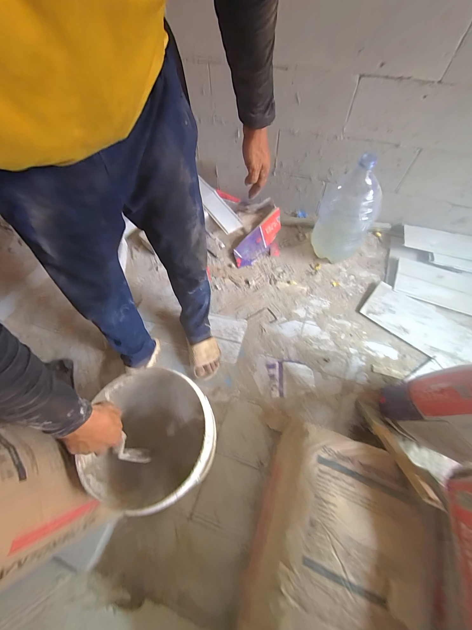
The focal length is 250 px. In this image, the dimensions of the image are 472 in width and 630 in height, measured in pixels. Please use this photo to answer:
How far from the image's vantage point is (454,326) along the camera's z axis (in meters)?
1.108

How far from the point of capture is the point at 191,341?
1.011 m

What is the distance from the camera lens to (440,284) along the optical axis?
1.224 m

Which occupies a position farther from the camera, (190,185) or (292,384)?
(292,384)

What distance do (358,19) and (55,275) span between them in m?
1.198

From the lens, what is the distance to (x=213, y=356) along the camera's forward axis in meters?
1.004

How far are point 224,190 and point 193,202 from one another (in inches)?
40.57

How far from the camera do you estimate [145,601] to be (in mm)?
692

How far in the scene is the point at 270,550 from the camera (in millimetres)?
567

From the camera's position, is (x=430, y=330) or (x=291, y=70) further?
(x=430, y=330)

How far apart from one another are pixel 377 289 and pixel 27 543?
1412 mm

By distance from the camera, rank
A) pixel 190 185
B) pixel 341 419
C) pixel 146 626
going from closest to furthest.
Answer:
1. pixel 190 185
2. pixel 146 626
3. pixel 341 419

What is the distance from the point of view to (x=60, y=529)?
1.683 ft

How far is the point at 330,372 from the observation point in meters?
1.028

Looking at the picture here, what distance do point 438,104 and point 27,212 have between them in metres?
1.310

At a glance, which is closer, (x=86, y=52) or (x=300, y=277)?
(x=86, y=52)

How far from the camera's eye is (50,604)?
56.9 cm

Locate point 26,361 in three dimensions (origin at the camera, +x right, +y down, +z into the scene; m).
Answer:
(-0.274, 0.061, 0.324)

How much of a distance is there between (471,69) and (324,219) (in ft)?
1.979

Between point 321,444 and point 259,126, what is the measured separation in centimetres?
77.6

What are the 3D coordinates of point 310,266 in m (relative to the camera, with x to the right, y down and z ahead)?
(0.384, -0.247, 1.270)

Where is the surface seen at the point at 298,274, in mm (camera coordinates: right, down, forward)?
(316, -206, 1260)

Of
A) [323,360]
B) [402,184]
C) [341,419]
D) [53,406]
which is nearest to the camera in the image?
[53,406]
